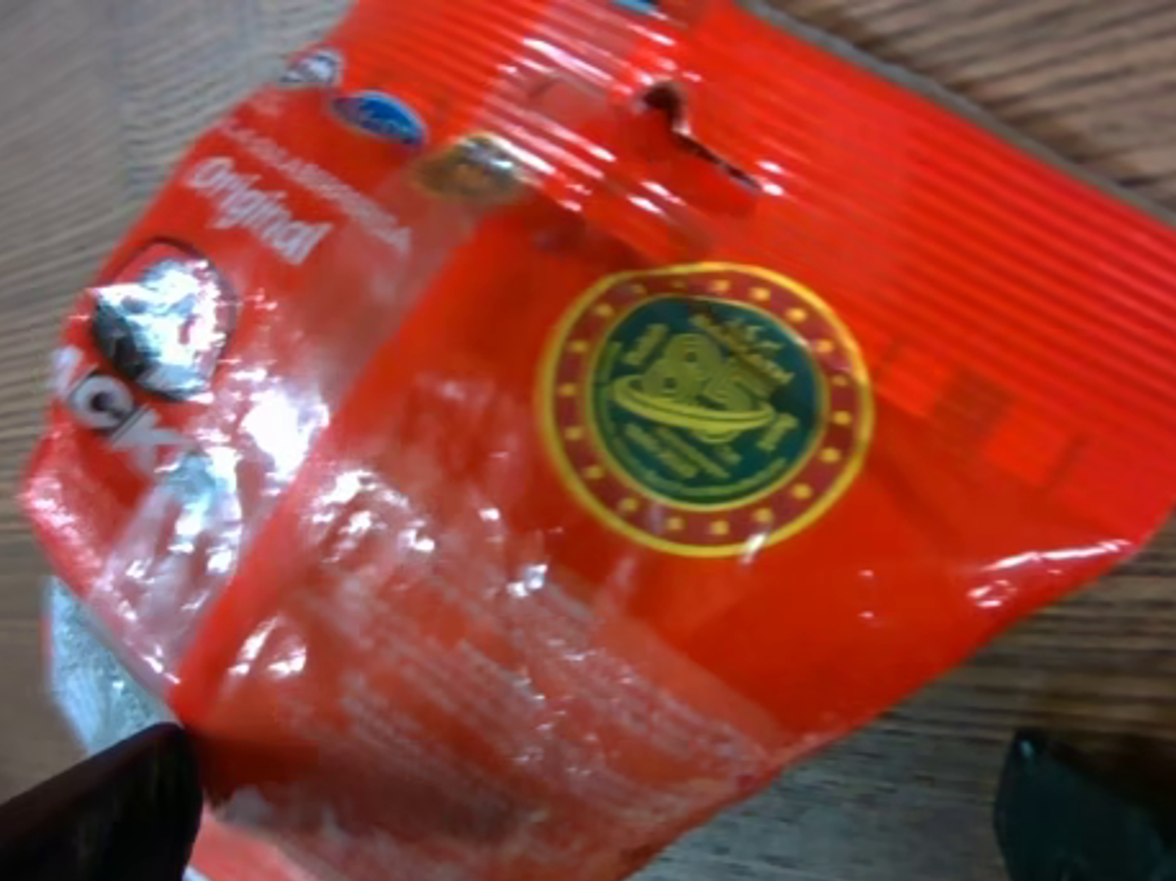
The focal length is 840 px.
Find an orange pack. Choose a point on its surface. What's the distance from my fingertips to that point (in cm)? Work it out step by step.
Where the fingertips would meet: at (596, 766), depth ≈ 9.5 cm
Orange pack: at (632, 376), depth ≈ 7.7 cm
Forward = object depth − fingertip depth = 7.7 − 9.5 = -1.8 cm
Right of the fingertips ≈ 0.3 cm
Down from the fingertips ≈ -4.3 cm
Total distance = √(forward² + right² + down²) = √((-1.8)² + 0.3² + (-4.3)²) = 4.7 cm
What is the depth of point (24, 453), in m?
0.182
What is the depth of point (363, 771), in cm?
8.7
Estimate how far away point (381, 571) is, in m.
0.082
